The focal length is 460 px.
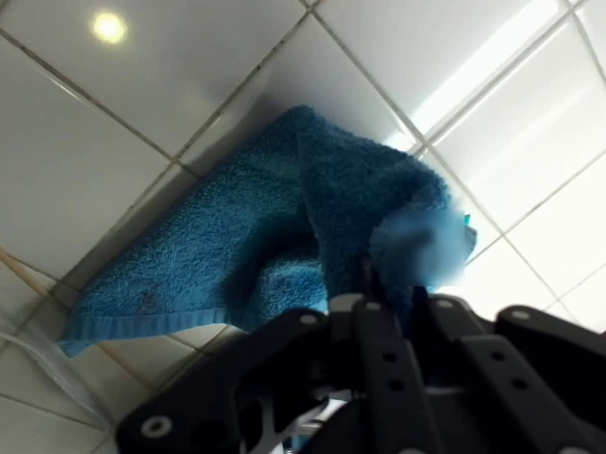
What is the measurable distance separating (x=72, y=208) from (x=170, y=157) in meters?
0.07

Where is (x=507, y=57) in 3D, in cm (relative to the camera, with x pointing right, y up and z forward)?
(12.3, 10.2, 28.0)

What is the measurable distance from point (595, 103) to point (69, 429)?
1.505ft

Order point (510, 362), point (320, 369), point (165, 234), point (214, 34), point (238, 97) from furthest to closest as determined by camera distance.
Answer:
point (165, 234)
point (238, 97)
point (214, 34)
point (320, 369)
point (510, 362)

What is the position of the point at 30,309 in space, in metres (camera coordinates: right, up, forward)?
(-0.178, -0.054, 0.302)

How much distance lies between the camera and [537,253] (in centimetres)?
37.9

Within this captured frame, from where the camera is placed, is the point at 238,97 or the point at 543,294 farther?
the point at 543,294

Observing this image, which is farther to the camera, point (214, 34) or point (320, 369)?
point (214, 34)

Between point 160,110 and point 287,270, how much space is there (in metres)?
0.12

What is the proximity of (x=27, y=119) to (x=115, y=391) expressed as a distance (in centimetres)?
21.9

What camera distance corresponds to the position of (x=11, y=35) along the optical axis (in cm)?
21.9

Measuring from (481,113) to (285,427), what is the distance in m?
0.25

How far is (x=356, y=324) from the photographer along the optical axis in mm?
117

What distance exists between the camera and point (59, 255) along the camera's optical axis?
0.29m

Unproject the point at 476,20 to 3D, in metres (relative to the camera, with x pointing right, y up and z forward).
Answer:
(0.098, 0.117, 0.264)

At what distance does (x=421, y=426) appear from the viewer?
7.6 centimetres

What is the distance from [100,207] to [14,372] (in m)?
0.15

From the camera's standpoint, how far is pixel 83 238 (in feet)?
0.93

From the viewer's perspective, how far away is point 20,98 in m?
0.23

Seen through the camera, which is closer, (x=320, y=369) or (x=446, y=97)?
(x=320, y=369)

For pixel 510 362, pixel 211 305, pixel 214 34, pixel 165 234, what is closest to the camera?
pixel 510 362

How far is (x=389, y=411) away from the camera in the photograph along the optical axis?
8.0cm

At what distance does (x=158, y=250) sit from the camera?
286 millimetres
